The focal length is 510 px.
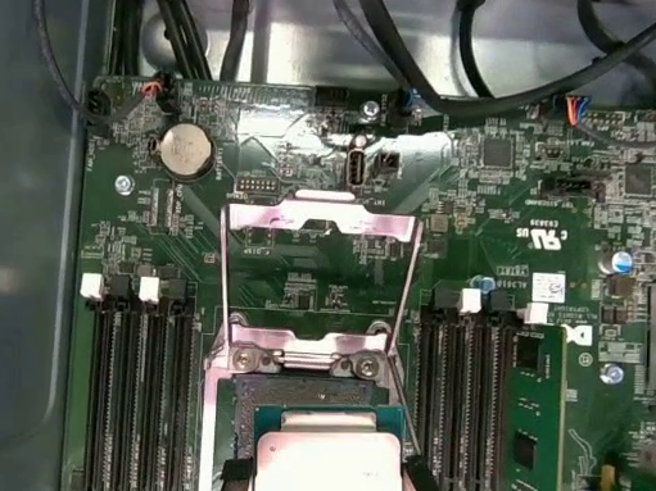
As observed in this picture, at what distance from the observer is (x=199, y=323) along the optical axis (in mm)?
192

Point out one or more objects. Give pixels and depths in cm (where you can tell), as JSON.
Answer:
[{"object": "socket", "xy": [302, 358], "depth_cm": 19.0}, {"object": "cover", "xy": [320, 217]}]

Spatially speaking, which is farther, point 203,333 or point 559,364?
point 203,333

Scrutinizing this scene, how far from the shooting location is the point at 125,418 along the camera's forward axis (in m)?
0.185

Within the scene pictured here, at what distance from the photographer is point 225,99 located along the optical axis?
0.203 metres

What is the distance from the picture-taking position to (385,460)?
0.146m

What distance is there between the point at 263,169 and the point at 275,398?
0.088 metres

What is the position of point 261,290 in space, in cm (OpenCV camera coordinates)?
(-2.6, 1.7, 19.6)

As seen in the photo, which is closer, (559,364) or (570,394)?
(559,364)

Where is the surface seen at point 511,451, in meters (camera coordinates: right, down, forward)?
(0.068, 0.076, 0.187)

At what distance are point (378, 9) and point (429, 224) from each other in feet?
0.270

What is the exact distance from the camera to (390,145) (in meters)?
0.206

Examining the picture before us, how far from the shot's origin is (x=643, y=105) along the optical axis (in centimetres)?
22.7

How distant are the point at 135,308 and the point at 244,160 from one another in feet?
0.231

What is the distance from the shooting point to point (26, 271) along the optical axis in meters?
0.160

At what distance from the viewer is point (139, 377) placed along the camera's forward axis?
0.612 ft

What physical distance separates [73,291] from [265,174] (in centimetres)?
8.7

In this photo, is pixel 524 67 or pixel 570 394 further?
pixel 524 67
